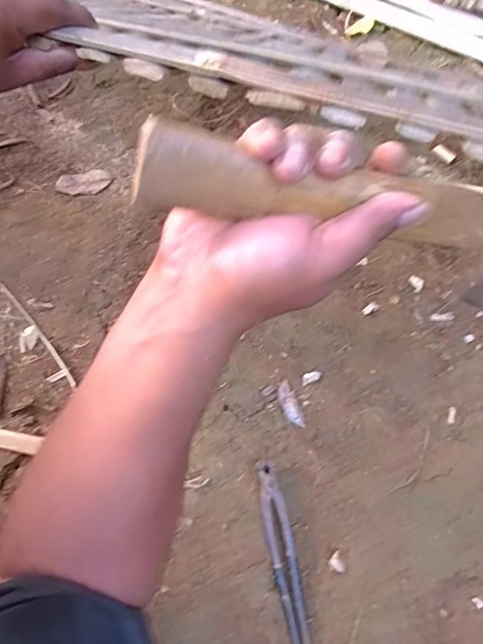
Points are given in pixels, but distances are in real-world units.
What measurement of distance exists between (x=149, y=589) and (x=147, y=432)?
112 millimetres

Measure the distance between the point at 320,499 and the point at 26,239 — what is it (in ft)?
2.067

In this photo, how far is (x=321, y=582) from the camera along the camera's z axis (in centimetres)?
62.6

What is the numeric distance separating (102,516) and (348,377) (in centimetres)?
52.3

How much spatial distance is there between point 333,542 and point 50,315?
1.751ft

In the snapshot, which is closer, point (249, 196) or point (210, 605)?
point (249, 196)

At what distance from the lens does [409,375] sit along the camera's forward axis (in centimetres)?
72.1

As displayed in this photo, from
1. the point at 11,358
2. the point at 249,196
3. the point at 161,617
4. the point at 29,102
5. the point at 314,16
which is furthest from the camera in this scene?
the point at 314,16

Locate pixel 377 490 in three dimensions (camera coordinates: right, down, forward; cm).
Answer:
(18.9, 23.0, 67.3)

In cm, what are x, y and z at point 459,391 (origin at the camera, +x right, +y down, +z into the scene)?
(33.0, 10.0, 71.6)

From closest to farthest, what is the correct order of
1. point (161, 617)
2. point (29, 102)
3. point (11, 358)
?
point (161, 617) < point (11, 358) < point (29, 102)

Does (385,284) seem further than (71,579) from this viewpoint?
Yes

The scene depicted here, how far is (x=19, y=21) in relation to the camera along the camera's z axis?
25.4 centimetres

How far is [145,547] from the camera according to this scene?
0.275 m

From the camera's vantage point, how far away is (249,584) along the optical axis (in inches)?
24.30

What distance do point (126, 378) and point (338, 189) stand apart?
0.482 feet

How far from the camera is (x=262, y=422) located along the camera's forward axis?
0.687 m

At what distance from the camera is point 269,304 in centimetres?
21.5

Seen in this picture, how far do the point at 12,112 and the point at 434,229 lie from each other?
3.065 feet

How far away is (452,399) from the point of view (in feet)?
2.331

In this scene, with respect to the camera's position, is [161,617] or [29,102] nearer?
[161,617]

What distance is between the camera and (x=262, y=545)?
2.054ft

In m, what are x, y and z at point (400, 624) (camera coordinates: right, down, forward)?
(0.196, 0.372, 0.621)
